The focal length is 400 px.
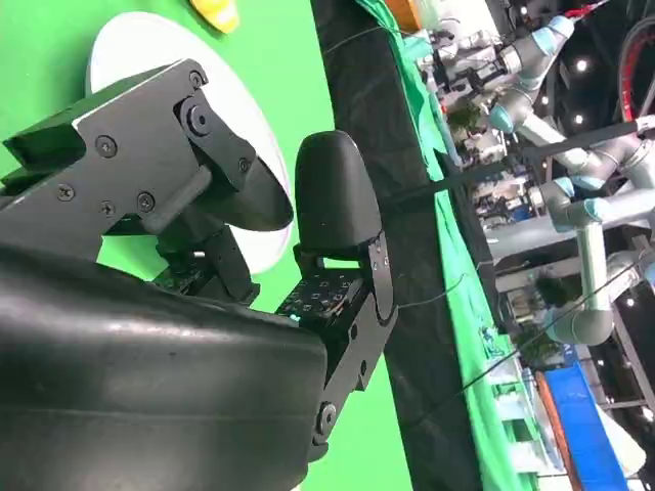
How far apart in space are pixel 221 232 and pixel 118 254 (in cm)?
14.3

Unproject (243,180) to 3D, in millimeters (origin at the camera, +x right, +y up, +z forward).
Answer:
(-22, 18, 103)

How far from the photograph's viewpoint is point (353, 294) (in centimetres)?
11.3

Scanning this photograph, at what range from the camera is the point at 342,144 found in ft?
0.389

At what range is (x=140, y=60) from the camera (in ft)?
0.906

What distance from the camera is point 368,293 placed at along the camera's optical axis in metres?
0.117

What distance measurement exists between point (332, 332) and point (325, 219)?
3.5 cm

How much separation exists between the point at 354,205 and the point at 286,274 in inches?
11.21

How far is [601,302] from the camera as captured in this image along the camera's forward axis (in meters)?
1.153

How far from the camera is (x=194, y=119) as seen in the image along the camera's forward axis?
8.6 cm

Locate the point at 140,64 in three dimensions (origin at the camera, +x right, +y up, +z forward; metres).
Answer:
(-0.130, 0.129, 0.277)

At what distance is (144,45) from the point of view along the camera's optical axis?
11.06 inches

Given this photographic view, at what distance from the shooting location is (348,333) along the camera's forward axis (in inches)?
3.98

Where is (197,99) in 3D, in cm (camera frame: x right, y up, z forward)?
(-2.8, 3.3, 8.7)

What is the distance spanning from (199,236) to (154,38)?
24.7 cm

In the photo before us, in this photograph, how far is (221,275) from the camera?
0.397ft

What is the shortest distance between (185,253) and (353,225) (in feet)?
0.168
